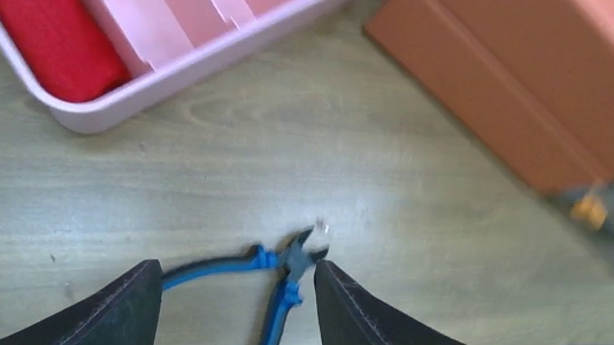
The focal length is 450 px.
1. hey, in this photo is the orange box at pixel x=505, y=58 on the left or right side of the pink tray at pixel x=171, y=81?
Right
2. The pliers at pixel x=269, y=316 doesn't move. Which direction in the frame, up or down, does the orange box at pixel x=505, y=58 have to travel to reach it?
Down
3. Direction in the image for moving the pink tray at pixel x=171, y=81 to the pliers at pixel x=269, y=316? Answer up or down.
Down
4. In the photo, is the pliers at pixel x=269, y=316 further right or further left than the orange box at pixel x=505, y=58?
Left
